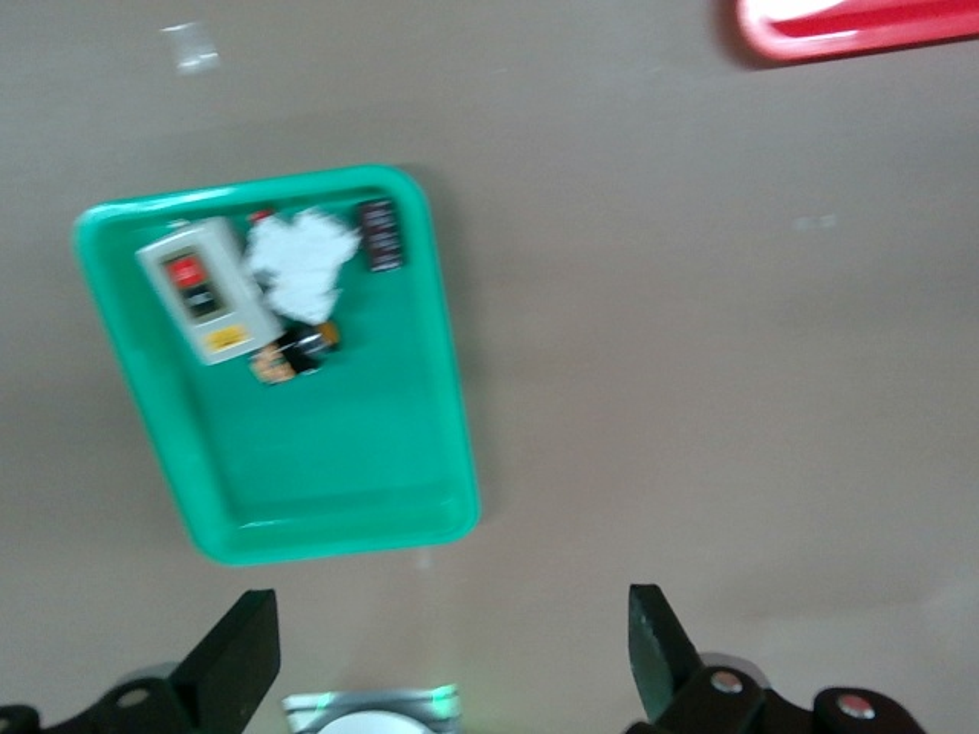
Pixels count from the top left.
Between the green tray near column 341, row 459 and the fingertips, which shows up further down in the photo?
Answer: the fingertips
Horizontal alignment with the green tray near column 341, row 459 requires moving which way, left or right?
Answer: left
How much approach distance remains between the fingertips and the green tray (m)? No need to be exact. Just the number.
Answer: 0.37
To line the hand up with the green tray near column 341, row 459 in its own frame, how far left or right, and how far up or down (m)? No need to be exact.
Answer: 0.13 to the left and 0.05 down
